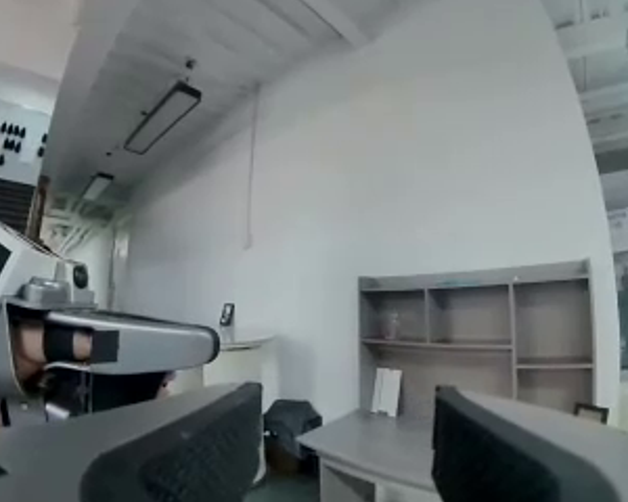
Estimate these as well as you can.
Query: The spot at (153, 151) vs the spot at (386, 128): is the first one nearer the camera?
Result: no
Query: What depth does the camera see the spot at (327, 419) at?
Result: 1.57m
Query: Could you work out the distance between the spot at (449, 379) and the spot at (172, 32)?
Result: 2.57m
Query: i need the depth for the spot at (218, 318)
Result: 2.35m
Query: camera to the spot at (442, 463) distance pls
Result: 0.08m
Query: What distance separates the spot at (449, 379) from the camera?
Result: 1.17m
